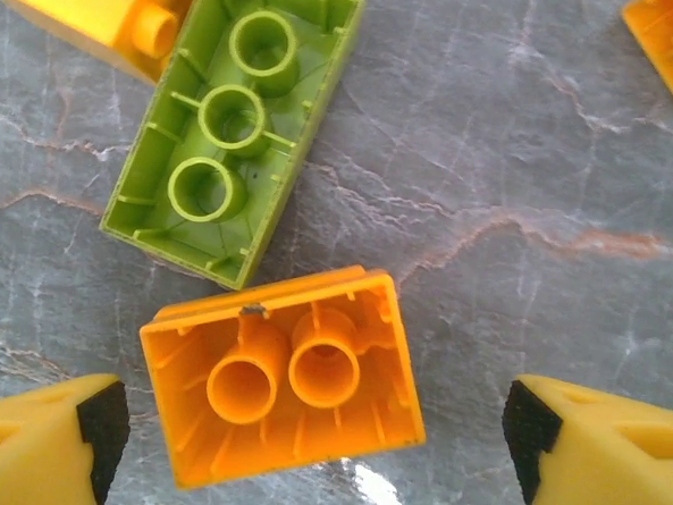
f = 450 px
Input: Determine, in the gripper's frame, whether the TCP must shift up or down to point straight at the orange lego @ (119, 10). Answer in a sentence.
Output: In the gripper's frame, pointing straight at the orange lego @ (119, 10) requires the gripper to move up.
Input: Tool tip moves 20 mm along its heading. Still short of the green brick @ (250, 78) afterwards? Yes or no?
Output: Yes.
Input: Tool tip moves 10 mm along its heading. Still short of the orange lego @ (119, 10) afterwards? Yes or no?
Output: Yes.
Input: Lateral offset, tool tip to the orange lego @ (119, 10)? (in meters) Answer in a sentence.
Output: With respect to the gripper tips, the lateral displacement of the orange lego @ (119, 10) is 0.036 m left.
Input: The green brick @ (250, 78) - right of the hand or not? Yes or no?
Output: No.
